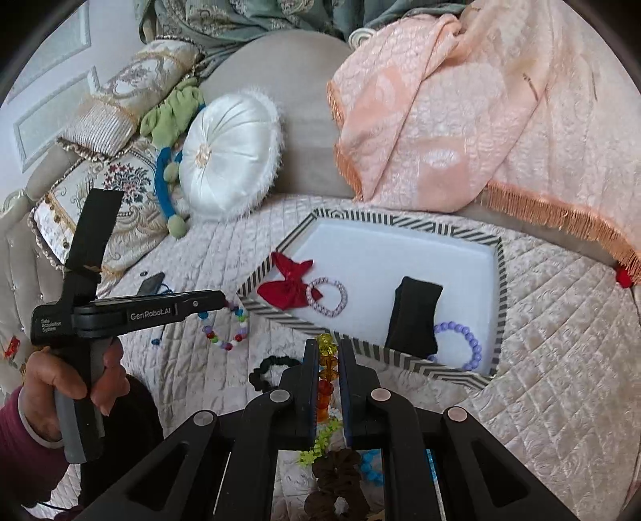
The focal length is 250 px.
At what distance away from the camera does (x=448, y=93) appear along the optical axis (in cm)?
29.9

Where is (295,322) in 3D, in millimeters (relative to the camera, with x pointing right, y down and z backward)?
(-32, 45, -287)

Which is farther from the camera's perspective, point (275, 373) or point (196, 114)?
point (196, 114)

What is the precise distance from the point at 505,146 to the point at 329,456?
47.1 centimetres

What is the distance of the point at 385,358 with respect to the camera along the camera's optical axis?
0.798 ft

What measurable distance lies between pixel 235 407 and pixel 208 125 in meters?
0.657

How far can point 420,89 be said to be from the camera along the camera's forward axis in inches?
12.87

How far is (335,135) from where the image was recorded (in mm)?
495

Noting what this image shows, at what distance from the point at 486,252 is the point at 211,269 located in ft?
1.622

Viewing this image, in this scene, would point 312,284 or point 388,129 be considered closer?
point 312,284

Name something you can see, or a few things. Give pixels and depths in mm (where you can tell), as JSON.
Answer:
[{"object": "red bow", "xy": [289, 287], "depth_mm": 338}, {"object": "lilac bead bracelet", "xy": [461, 345]}, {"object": "pink braided ring", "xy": [327, 297]}, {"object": "amber bead necklace", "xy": [327, 371]}, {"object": "black band", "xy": [415, 317]}, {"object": "striped tray", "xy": [377, 219], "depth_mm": 400}]

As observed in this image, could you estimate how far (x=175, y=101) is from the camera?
0.597 meters

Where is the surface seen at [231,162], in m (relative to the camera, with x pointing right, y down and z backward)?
(-0.215, -0.288, -0.505)

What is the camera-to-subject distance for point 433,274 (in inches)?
12.68

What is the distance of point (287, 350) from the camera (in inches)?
11.53

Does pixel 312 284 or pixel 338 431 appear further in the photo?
pixel 312 284

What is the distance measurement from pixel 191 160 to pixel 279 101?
11.82 inches

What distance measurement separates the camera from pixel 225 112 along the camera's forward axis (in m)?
0.478
